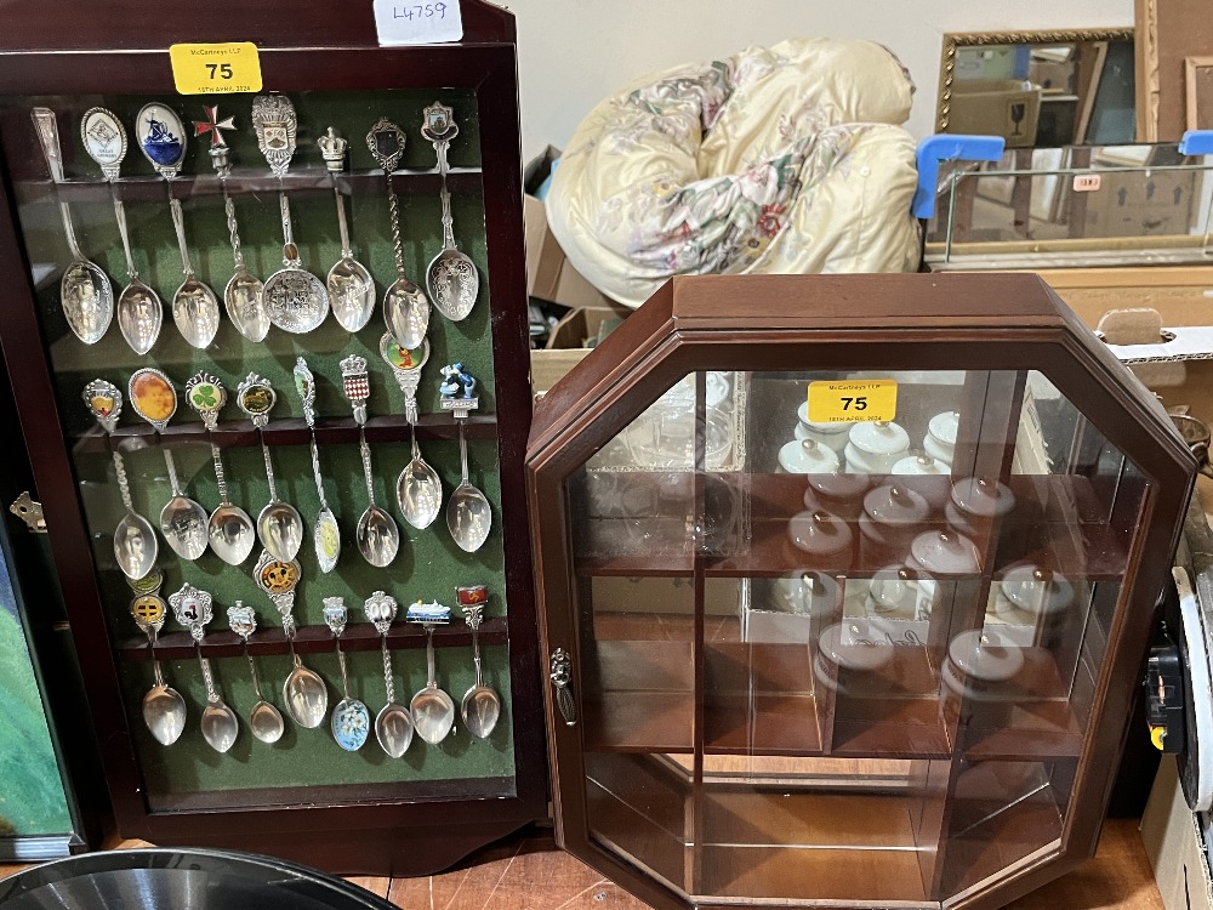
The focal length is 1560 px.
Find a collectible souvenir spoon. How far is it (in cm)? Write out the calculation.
Position in the image: (134, 293)
Endpoints: (97, 108), (146, 351)
Apparent size = sqrt((146 - 97)^2 + (351 - 108)^2) = 248 px
Actual size ≈ 12.1 cm
Distance from the camera = focal length * actual size / apparent size = 1560 * 12.1 / 248 = 76.1 cm
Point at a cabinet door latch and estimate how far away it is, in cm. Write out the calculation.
Position in the image: (563, 684)
Endpoints: (558, 648), (569, 726)
Apparent size = sqrt((569 - 558)^2 + (726 - 648)^2) = 79 px
Actual size ≈ 3.9 cm
Distance from the camera = focal length * actual size / apparent size = 1560 * 3.9 / 79 = 77.0 cm
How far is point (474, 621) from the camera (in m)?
0.828
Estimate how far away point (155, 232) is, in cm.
75.5
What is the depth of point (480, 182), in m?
0.740
